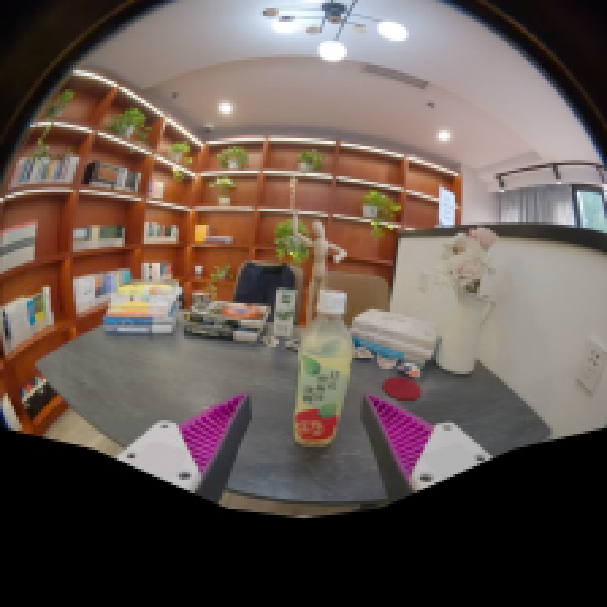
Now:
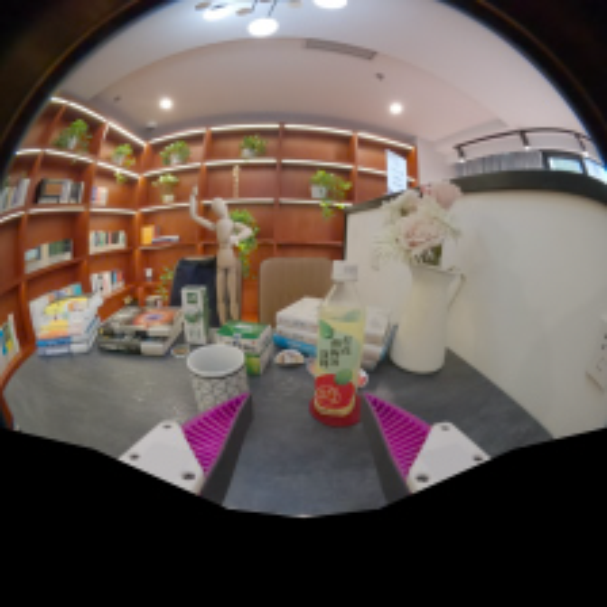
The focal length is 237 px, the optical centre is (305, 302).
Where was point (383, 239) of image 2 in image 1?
[440, 271]
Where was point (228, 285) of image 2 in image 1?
[318, 292]
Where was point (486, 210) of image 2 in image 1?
[515, 252]
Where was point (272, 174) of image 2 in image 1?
[326, 189]
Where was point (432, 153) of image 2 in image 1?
[474, 180]
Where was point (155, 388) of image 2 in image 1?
[257, 368]
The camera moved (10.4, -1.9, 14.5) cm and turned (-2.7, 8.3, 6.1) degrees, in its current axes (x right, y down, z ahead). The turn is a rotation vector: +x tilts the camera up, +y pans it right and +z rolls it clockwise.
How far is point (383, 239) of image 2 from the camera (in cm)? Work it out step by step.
In image 1: (440, 271)
Lens distortion: too large to triangulate
Depth by eye ≈ 40.9 cm
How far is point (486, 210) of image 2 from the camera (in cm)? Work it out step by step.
In image 1: (515, 252)
Lens distortion: too large to triangulate
Depth by eye ≈ 36.5 cm
